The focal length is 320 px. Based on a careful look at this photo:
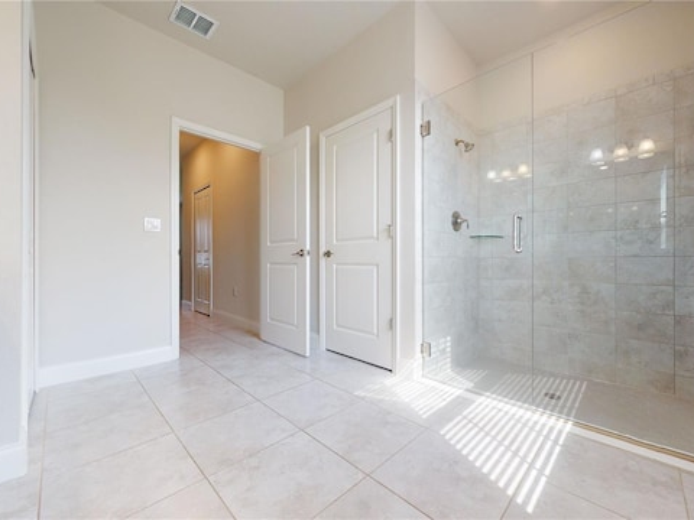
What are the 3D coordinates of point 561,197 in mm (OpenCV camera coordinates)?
(1657, -482, 2344)

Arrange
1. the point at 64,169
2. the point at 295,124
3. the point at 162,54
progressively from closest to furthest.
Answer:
the point at 64,169, the point at 162,54, the point at 295,124

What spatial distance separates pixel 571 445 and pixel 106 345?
2.92 meters

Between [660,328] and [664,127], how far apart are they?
1.30m

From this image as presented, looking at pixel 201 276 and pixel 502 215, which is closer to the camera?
pixel 502 215

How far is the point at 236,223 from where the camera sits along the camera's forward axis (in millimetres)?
4120

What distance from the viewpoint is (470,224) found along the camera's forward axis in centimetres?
266

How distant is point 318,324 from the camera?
116 inches

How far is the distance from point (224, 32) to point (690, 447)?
151 inches

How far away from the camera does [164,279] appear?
2.63 m

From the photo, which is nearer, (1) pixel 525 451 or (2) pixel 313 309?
(1) pixel 525 451

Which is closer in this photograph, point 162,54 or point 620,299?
point 620,299

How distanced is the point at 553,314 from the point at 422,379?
3.88 ft

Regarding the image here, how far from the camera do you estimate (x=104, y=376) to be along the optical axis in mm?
2293

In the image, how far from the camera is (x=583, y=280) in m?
2.28

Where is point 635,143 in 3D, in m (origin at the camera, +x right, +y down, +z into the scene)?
(1.96, -0.79, 2.05)

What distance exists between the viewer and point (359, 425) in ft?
5.06

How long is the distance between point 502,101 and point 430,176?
3.56 ft

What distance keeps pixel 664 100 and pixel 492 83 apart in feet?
3.85

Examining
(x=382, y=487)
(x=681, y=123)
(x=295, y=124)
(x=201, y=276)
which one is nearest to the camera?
(x=382, y=487)

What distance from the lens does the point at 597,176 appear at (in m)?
2.20

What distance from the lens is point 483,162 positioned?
2730 mm

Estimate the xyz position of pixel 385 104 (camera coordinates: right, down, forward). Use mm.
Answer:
(297, -1157, 2336)
